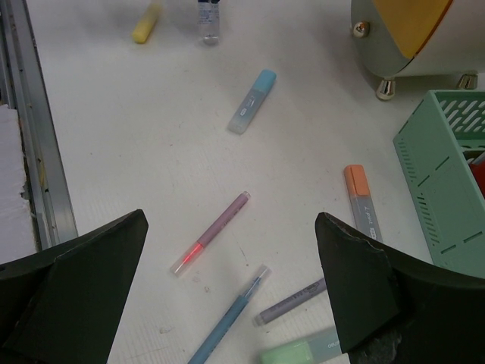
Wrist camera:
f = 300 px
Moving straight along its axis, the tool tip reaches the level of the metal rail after eight inches.
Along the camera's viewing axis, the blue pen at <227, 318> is eleven inches out.
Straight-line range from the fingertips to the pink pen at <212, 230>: seven inches.
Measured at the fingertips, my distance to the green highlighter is seven inches.
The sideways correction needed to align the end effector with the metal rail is eleven inches to the left.
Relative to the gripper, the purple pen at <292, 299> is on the right.
